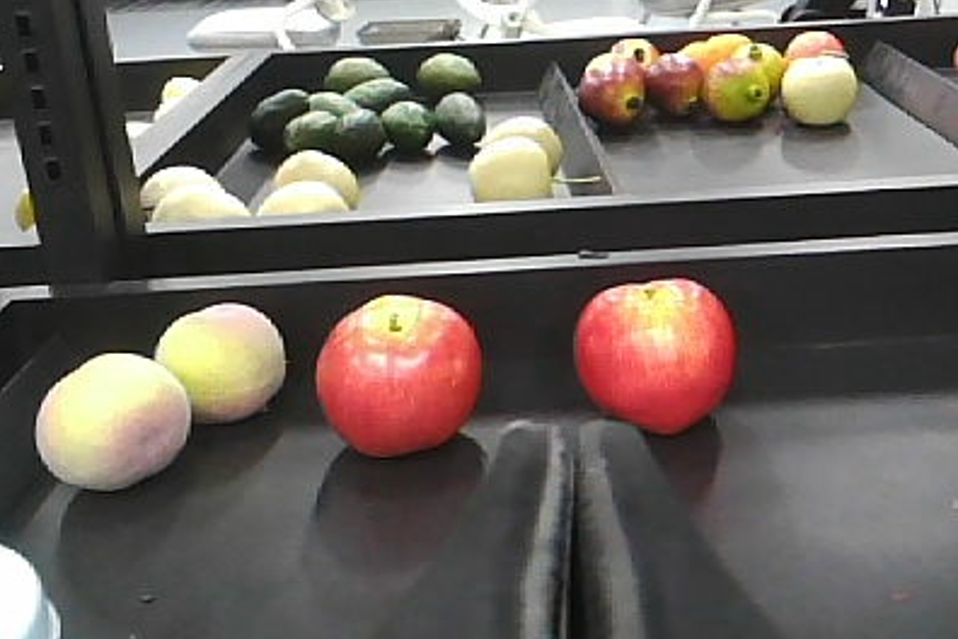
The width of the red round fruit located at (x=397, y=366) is 10 cm.
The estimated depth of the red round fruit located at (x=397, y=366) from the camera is 68 cm.
